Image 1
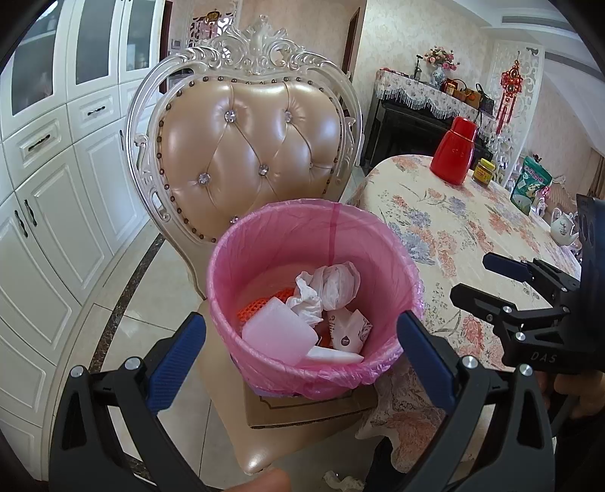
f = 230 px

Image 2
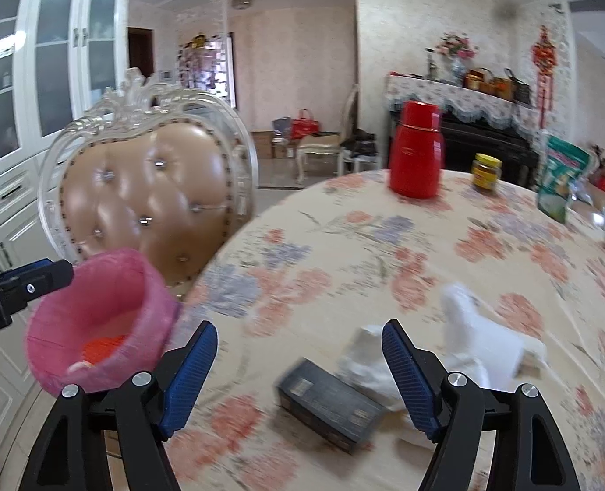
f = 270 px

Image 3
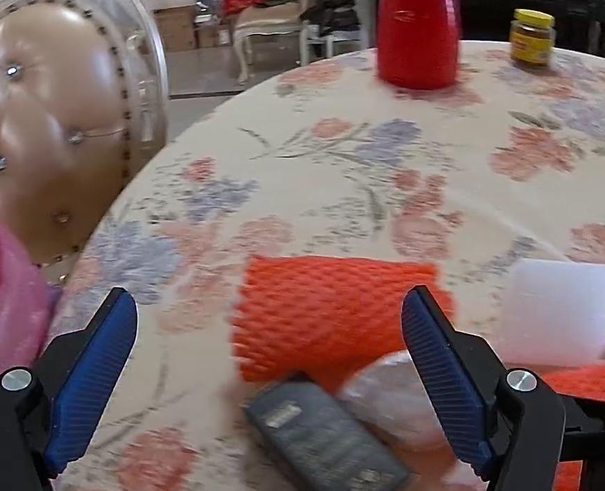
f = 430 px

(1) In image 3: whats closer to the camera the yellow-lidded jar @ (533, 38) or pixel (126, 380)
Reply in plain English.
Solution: Pixel (126, 380) is nearer the lens.
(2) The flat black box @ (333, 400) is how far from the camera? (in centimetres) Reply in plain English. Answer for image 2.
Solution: 18.1 centimetres, roughly.
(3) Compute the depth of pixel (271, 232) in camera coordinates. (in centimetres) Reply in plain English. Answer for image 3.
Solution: Approximately 36.6 centimetres.
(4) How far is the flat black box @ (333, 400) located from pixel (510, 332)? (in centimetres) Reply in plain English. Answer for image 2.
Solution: roughly 17.7 centimetres
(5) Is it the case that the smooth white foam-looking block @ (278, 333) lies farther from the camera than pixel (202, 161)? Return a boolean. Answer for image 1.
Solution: False
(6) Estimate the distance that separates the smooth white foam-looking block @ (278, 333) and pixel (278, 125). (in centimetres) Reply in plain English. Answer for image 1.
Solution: ~38.8 centimetres
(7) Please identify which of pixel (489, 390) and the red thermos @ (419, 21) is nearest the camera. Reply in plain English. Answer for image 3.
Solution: It's pixel (489, 390).
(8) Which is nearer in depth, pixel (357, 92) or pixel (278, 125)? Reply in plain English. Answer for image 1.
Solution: Pixel (278, 125) is closer.
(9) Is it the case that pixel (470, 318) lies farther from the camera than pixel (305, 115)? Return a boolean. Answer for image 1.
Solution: False
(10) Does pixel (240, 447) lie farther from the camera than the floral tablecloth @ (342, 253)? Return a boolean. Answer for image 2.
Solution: False
